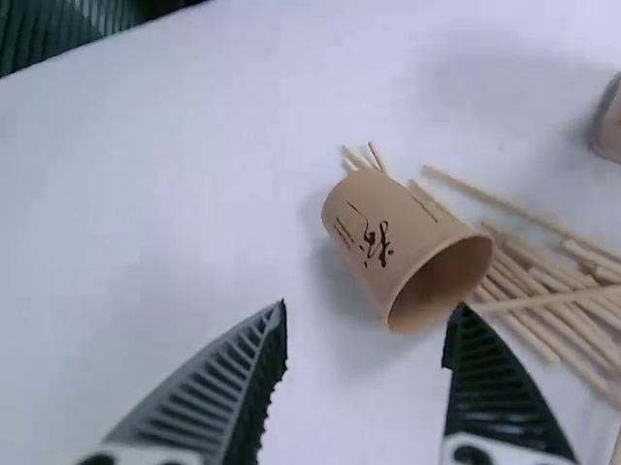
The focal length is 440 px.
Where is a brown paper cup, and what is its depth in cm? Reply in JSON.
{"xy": [417, 259], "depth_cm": 20.0}
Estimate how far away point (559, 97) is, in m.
0.291
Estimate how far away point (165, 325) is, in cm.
32.8
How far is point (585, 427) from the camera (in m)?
0.236
